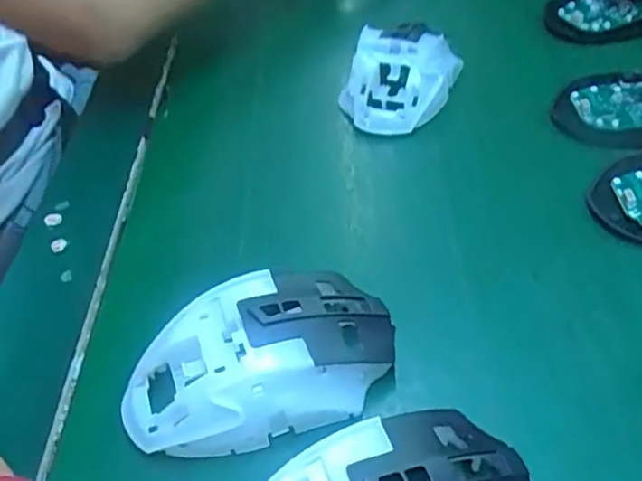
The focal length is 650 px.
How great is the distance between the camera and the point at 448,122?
1.351 feet

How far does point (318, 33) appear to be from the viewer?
54.2 centimetres

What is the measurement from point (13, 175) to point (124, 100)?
0.561 ft

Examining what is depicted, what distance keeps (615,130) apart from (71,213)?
1.055ft

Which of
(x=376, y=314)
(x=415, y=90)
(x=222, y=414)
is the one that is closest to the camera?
(x=222, y=414)

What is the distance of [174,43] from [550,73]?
264mm

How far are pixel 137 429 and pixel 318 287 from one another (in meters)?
0.096

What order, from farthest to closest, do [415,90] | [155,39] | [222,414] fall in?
[155,39], [415,90], [222,414]

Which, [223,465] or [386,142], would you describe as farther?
[386,142]

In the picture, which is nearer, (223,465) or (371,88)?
(223,465)

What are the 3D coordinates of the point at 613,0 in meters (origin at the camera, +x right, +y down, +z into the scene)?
(0.213, -0.175, 0.474)

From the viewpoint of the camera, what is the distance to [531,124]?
1.292 ft

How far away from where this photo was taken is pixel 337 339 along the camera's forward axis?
27.1 centimetres

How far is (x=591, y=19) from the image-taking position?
459mm

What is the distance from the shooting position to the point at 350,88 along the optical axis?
0.405 metres

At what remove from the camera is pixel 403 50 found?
406 millimetres

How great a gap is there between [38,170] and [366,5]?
371 mm

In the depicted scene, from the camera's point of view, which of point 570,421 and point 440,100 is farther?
point 440,100

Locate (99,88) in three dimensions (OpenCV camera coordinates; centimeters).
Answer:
(-19.3, -13.3, 56.9)

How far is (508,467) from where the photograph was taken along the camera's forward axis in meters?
0.231

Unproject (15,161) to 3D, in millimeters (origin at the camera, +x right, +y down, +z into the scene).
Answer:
(-306, -79, 652)

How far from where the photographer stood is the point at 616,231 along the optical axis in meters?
0.328

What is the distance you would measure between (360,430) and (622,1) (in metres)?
0.397
